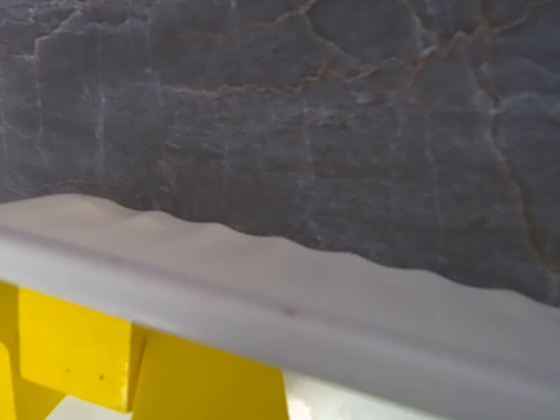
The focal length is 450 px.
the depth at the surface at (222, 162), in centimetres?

I'd estimate 11.5cm.

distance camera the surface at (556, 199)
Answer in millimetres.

I'd say 104mm.

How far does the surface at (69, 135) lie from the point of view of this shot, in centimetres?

12.2cm, roughly.

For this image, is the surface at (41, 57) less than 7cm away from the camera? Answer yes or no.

No

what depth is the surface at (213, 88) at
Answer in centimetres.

Close to 11.2cm.

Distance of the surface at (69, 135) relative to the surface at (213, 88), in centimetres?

The distance is about 4.6cm.

